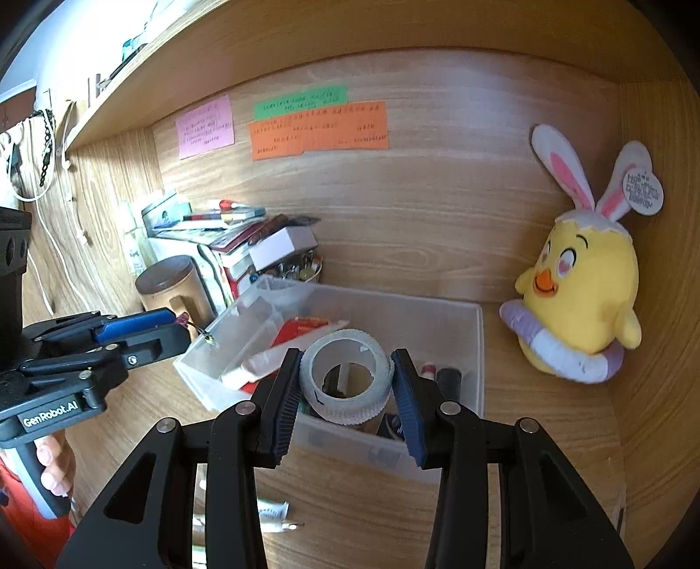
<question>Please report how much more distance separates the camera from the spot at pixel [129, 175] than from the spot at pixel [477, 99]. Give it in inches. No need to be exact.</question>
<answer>5 in behind.</answer>
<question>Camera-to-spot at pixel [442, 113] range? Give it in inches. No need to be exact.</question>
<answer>Depth: 10 in.</answer>
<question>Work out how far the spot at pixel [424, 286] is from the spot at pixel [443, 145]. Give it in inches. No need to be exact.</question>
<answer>Somewhere around 8 in.</answer>
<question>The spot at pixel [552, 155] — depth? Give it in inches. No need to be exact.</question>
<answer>8 in or so.</answer>
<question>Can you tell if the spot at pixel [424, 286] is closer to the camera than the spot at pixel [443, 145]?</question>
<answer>Nope.</answer>
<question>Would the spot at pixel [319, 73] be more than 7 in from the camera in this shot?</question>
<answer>Yep.</answer>
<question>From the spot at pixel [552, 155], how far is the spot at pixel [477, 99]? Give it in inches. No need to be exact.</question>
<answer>Estimated: 4 in.</answer>
